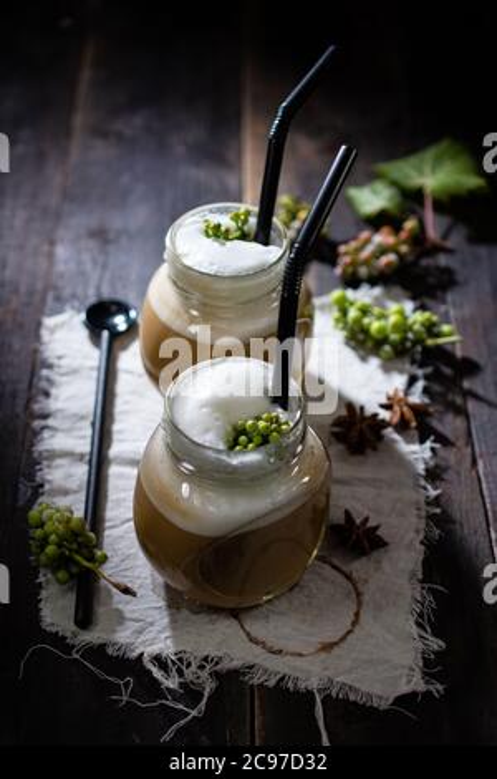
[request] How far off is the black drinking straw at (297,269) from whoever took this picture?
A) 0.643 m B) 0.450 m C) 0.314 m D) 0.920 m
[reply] A
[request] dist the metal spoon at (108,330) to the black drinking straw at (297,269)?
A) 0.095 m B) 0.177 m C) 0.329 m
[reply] B
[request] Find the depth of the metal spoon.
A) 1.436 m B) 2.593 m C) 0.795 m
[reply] C
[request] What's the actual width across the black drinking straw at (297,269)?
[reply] 0.006 m
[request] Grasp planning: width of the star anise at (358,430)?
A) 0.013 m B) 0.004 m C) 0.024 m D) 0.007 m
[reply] C
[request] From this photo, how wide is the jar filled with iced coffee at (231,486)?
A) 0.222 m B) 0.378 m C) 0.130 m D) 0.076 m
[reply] D
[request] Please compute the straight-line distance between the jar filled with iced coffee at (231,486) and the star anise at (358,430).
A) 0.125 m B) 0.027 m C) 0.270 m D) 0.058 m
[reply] A
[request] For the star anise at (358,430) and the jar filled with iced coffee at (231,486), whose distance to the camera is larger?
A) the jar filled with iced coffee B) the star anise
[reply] B
